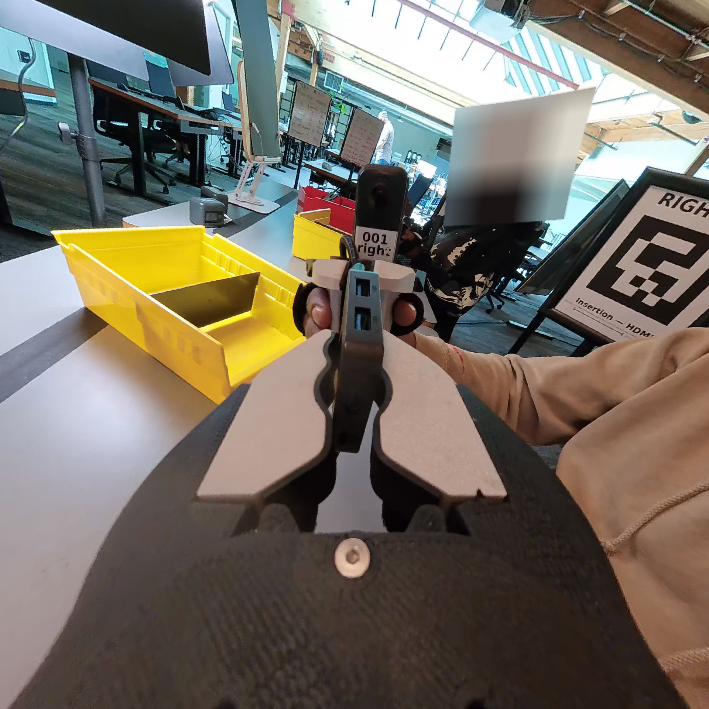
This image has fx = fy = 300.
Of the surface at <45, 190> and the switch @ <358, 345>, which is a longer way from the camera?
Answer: The surface at <45, 190>
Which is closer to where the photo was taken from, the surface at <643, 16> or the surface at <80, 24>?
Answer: The surface at <80, 24>
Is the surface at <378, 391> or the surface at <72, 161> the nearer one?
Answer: The surface at <378, 391>
